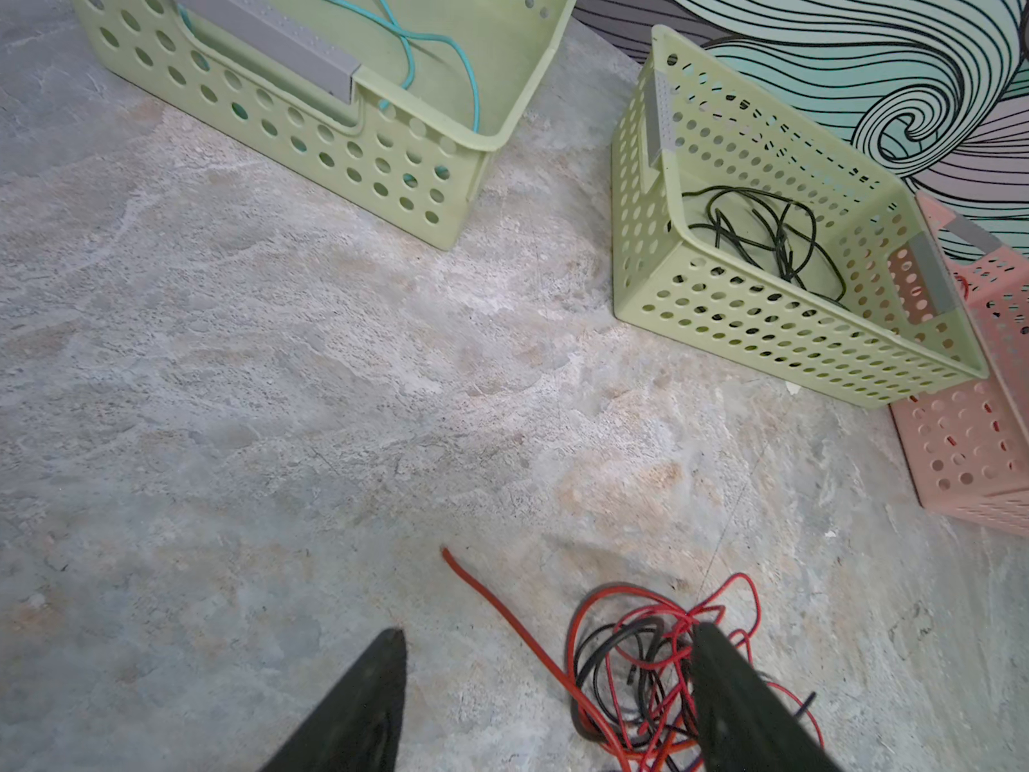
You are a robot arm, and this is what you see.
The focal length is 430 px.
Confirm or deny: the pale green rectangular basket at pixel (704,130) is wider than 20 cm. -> yes
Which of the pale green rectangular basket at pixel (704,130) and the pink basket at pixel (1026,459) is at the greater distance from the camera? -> the pale green rectangular basket
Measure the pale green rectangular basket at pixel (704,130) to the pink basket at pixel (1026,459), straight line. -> around 13.4 in
